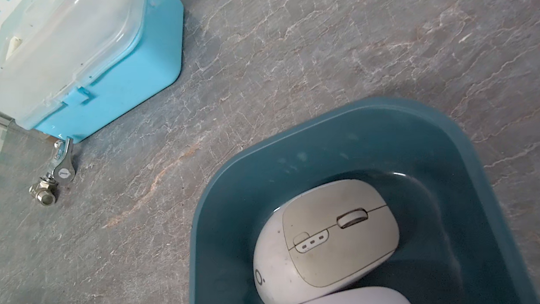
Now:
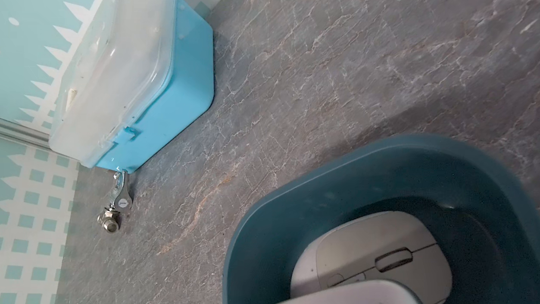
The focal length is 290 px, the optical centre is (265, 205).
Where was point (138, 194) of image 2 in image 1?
[83, 166]
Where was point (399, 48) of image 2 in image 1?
[363, 44]
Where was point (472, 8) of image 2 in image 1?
[424, 19]
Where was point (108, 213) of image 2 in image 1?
[43, 184]
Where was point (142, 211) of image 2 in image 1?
[87, 183]
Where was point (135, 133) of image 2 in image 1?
[89, 96]
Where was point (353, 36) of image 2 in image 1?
[323, 29]
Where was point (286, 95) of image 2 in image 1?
[257, 76]
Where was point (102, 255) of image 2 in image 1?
[30, 231]
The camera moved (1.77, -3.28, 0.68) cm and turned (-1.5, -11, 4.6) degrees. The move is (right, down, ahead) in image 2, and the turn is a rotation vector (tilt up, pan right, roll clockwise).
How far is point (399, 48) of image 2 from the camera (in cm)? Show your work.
Same point in image 1: (363, 44)
Lens distortion: small, but non-square pixels can throw off triangulation
Depth by eye: about 21.8 cm
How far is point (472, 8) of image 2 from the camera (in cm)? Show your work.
Same point in image 1: (424, 19)
Lens distortion: small, but non-square pixels can throw off triangulation
Depth by eye: about 18.8 cm
